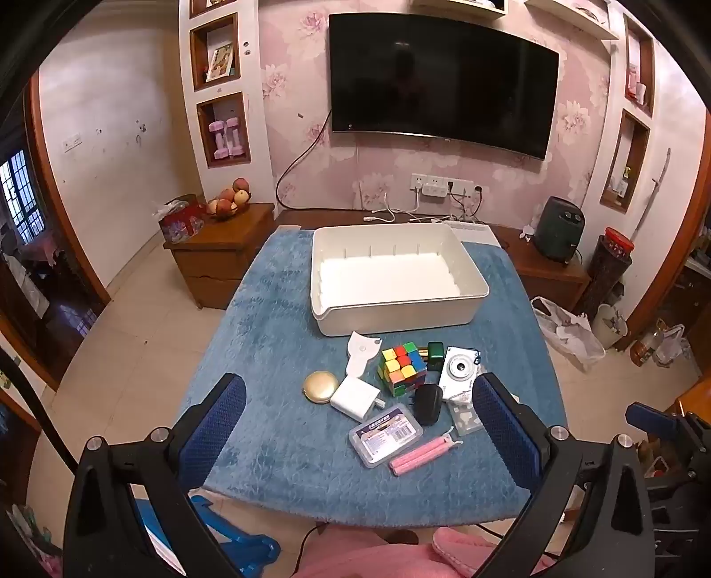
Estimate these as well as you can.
### When you look at this photo, can you tell me which of the two, the spot at 539,233 or the spot at 382,283, is positioned farther away from the camera that took it? Answer in a sentence.
It's the spot at 539,233.

### Can you tell if the spot at 542,238 is more than 2.4m away from the camera? Answer yes or no.
no

### Between the spot at 349,181 and the spot at 350,234, which is at greater depth? Tell me briefly.
The spot at 349,181, by depth.

### From this vantage point, how far off is the spot at 546,312? Answer in a sentence.
It's roughly 1.177m from the lens.

### distance the spot at 539,233 and the spot at 542,238
Tell me briefly.
Roughly 0.039m.

### Estimate, in the real 3D scene, the distance from the spot at 345,121 to the spot at 382,283. Tell me briefly.
Somewhere around 0.872m.

### Camera distance of the spot at 345,121? Answer in a sentence.
I'd estimate 1.027m.

### Kindly provide the distance between the spot at 546,312 and the spot at 349,181. Tell me briefly.
Straight line: 1.229m.

